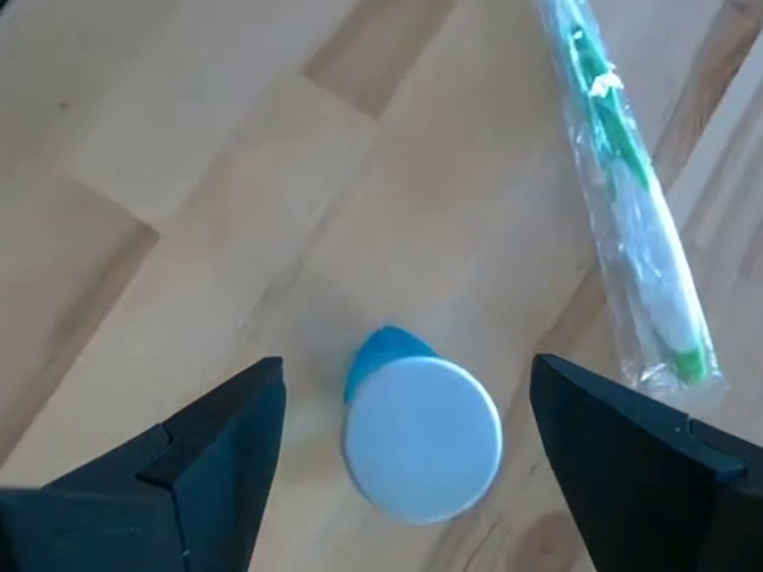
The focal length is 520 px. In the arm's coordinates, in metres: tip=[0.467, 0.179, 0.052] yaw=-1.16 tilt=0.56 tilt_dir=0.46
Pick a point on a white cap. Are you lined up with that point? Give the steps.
White cap: at (422, 437)
Going straight down, the gripper lands at: (417, 372)
Offset right in the picture ≈ -0.002 m
Offset up in the picture ≈ -0.010 m
Picture right, in the arm's axes = (cos(yaw), sin(yaw)) = (cos(-1.16), sin(-1.16)) = (0.399, -0.917)
Picture up, in the arm's axes = (-sin(yaw), cos(yaw)) = (0.917, 0.399)
Move = offset right × picture right + offset up × picture up = -0.002 × (0.399, -0.917) + (-0.010) × (0.917, 0.399) = (-0.010, -0.002) m
New position = tip + move = (0.467, 0.179) + (-0.010, -0.002) = (0.457, 0.177) m
Length of the move = √((-0.010)² + (-0.002)²) = 0.010 m
Lined up (within 0.02 m)? 0.010 < 0.02, so yes
